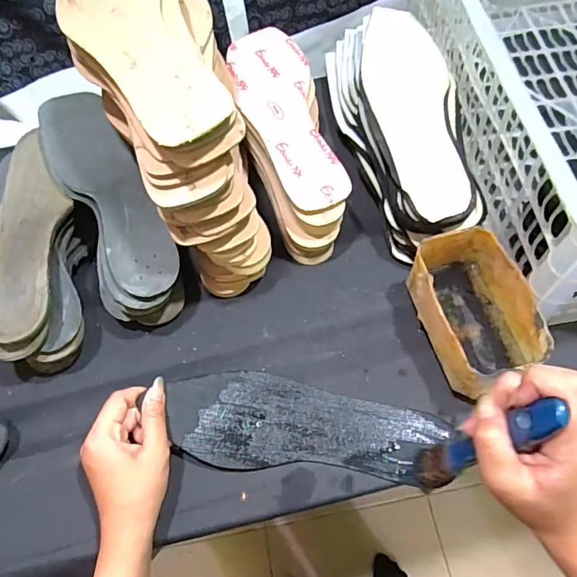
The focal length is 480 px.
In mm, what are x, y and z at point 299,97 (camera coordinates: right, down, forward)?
(12, -192, 482)

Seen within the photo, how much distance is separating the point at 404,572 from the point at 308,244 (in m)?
0.97

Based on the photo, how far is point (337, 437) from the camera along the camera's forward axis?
394mm

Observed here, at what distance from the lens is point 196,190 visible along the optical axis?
13.39 inches

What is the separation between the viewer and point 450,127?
0.45 meters

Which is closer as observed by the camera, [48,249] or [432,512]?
[48,249]

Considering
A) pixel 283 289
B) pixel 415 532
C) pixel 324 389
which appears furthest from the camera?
pixel 415 532

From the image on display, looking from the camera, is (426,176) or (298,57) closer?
(426,176)

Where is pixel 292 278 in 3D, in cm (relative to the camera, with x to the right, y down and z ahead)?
(0.4, -0.9, 46.6)

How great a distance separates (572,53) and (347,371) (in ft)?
1.58

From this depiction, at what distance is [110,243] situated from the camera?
414mm

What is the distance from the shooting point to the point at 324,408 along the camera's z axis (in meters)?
0.41

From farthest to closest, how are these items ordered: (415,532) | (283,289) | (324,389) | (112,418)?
(415,532)
(283,289)
(324,389)
(112,418)

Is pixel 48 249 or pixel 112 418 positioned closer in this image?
pixel 112 418

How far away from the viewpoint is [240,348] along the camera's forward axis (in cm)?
44.1

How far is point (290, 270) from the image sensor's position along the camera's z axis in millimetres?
470

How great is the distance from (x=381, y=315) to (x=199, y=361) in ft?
0.57

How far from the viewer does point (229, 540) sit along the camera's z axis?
116.5cm

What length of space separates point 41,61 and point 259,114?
1.261 ft

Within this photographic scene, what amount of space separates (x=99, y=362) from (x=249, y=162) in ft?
0.85

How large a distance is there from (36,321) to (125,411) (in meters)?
0.10

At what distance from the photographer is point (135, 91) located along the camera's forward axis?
1.060ft

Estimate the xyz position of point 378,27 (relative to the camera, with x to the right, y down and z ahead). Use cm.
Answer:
(9.6, -27.9, 51.0)
